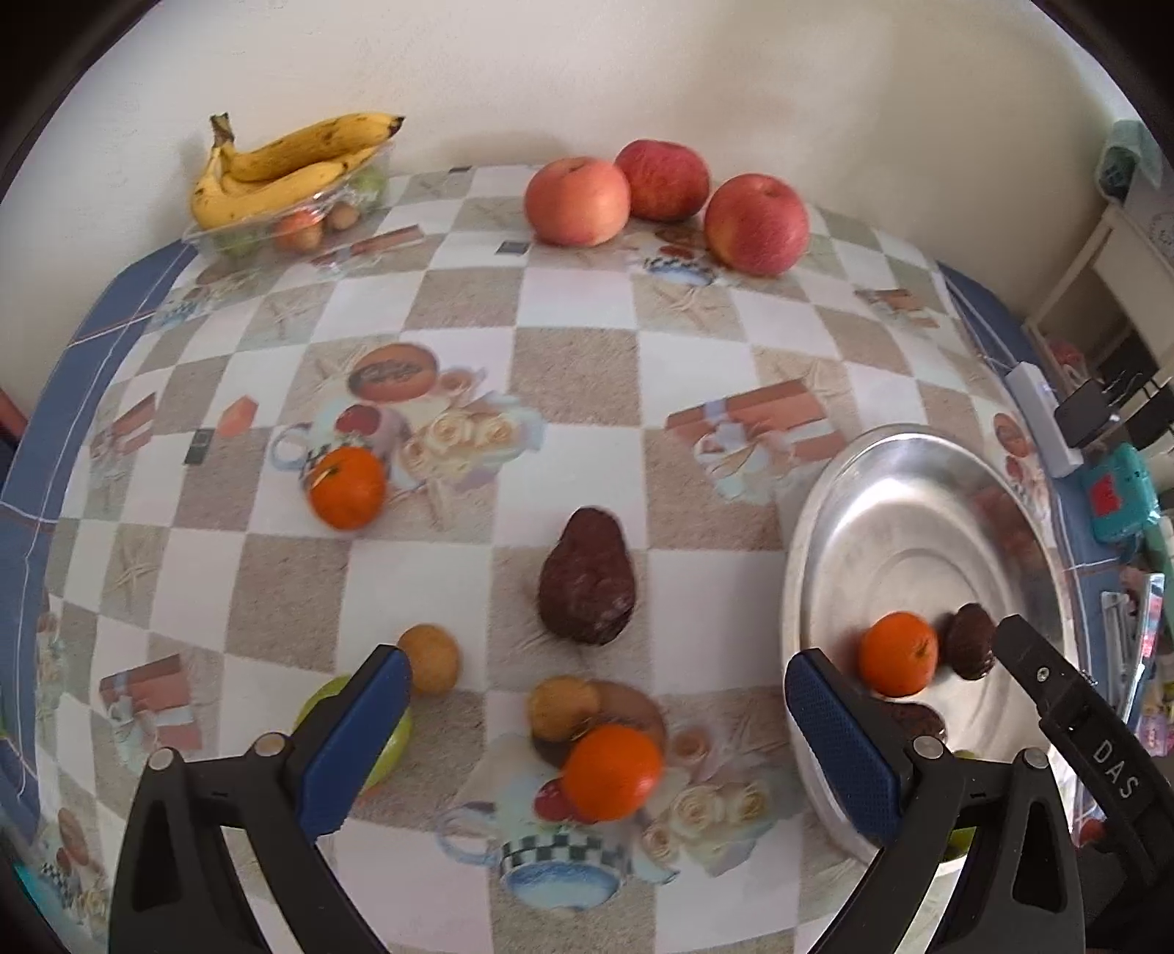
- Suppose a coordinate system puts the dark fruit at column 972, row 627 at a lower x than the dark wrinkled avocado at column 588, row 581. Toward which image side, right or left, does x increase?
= left
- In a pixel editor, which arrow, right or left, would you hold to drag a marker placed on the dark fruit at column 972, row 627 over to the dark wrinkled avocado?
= left
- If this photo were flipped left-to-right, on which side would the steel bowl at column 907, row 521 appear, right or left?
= left
